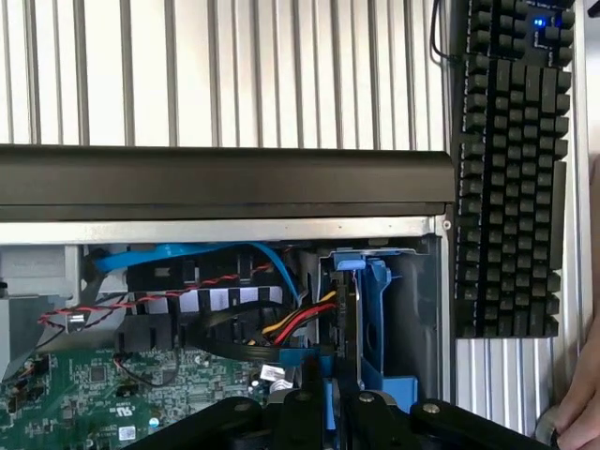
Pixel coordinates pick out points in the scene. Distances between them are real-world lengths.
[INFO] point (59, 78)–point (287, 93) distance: 212mm
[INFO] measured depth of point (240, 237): 187mm
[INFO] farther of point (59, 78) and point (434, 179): point (59, 78)
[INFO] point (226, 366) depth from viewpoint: 336mm
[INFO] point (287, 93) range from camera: 374mm
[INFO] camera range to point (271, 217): 190mm
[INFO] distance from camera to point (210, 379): 334mm
